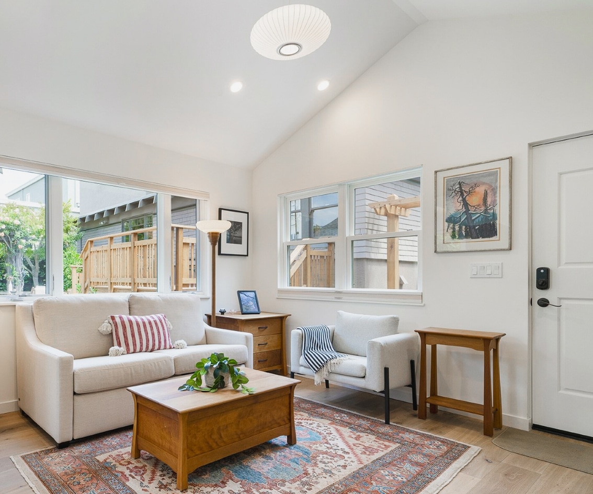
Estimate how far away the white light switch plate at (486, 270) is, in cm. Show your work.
Edges: (470, 270), (502, 270)
Real size: about 23.4 cm
Size in pixels = 502 - 470 = 32 px
Focal length: about 420 px
Distance = focal length * real size / size in pixels = 420 * 23.4 / 32 = 307.1 cm
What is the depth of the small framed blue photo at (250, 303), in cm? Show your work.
Edges: (248, 290), (248, 314)
Real size: about 25.5 cm
Size in pixels = 314 - 290 = 24 px
Distance = focal length * real size / size in pixels = 420 * 25.5 / 24 = 446.2 cm
